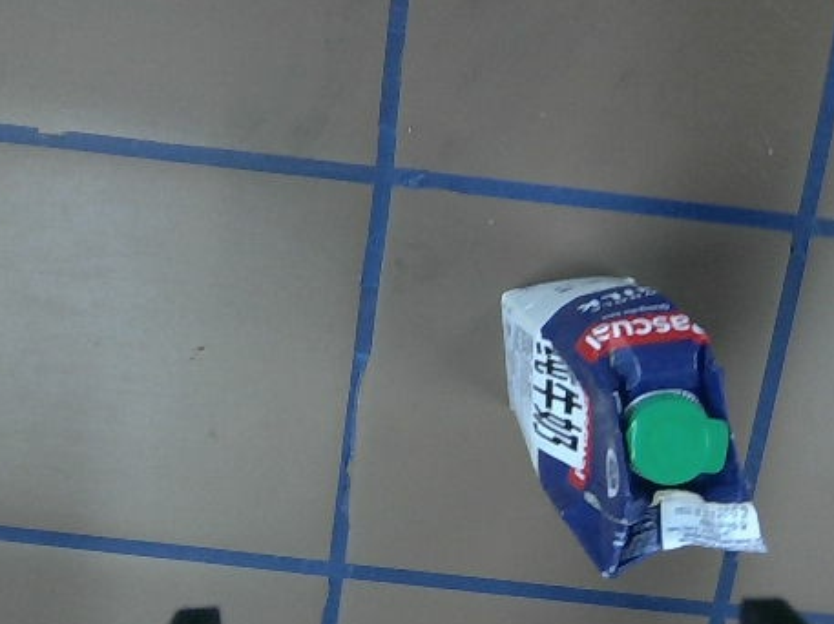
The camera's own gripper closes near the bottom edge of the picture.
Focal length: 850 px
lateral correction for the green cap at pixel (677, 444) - right: 8.1 centimeters
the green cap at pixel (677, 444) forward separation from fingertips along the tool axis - 13.9 centimeters
